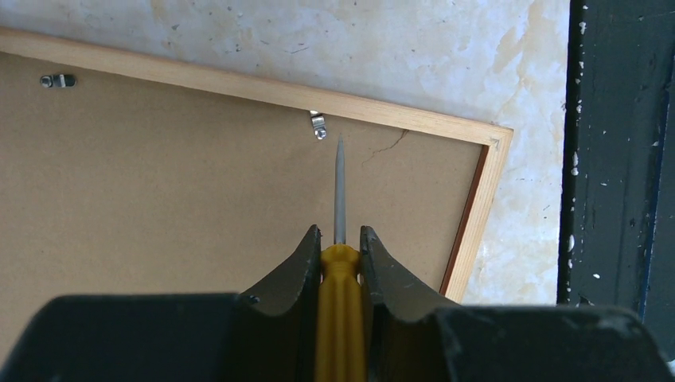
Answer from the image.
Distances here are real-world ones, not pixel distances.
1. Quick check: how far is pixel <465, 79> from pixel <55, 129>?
Around 27.5 cm.
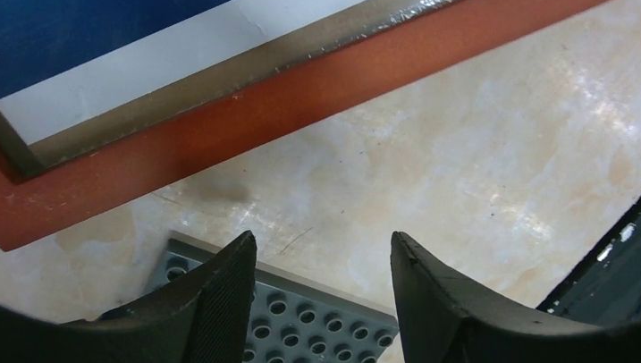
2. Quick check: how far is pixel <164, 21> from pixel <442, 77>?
Around 10.9 cm.
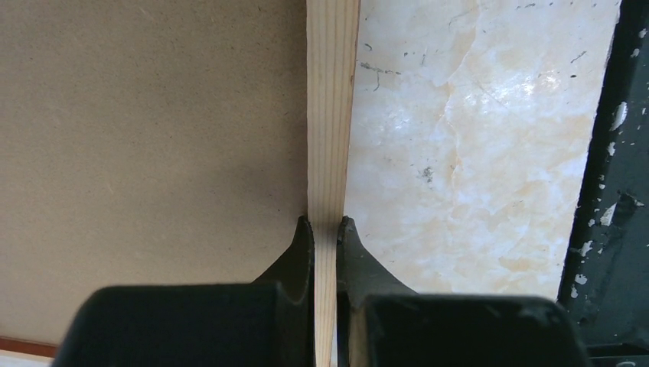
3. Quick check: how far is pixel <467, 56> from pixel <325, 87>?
Around 6.8 cm.
